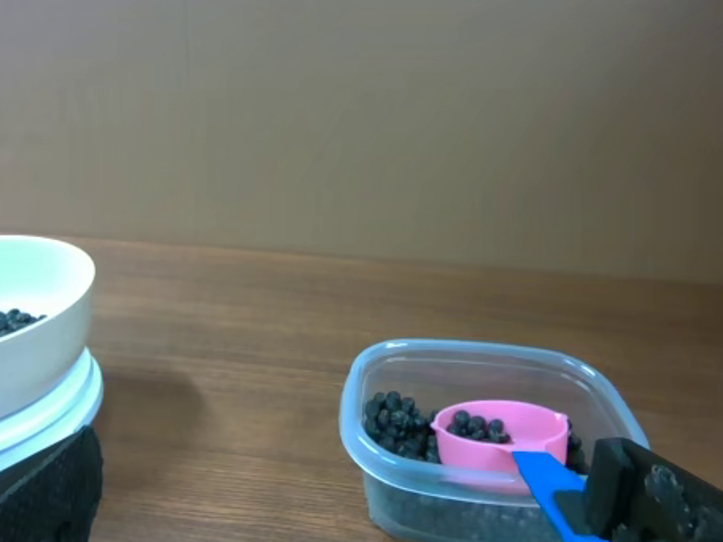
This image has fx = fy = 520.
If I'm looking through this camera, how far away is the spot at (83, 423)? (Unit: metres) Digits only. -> 0.336
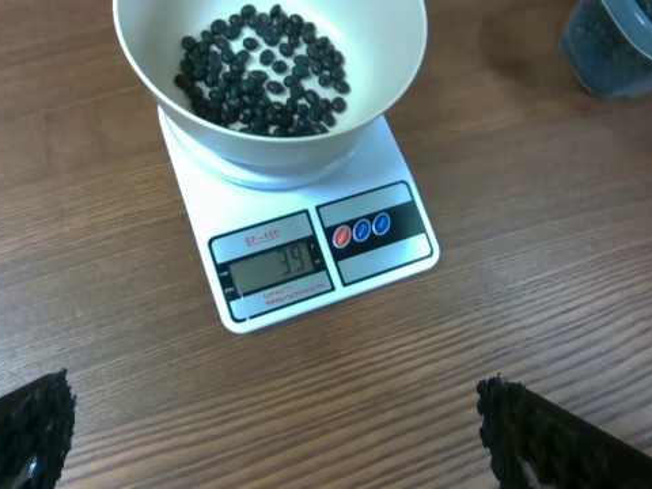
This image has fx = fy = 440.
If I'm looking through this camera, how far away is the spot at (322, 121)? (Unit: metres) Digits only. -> 0.281
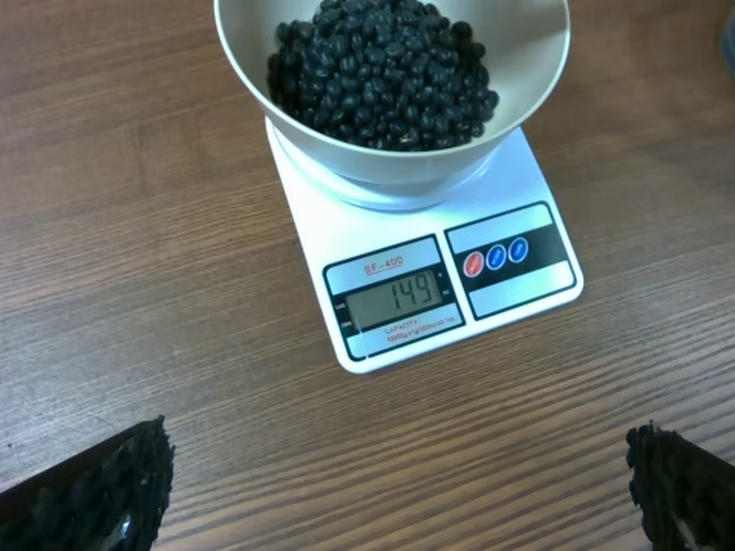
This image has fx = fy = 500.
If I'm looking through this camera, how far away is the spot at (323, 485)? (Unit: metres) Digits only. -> 0.267
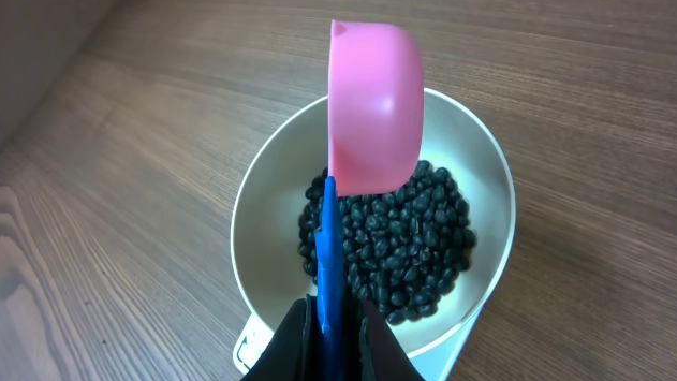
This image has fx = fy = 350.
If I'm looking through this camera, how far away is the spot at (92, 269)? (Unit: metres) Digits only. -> 0.425
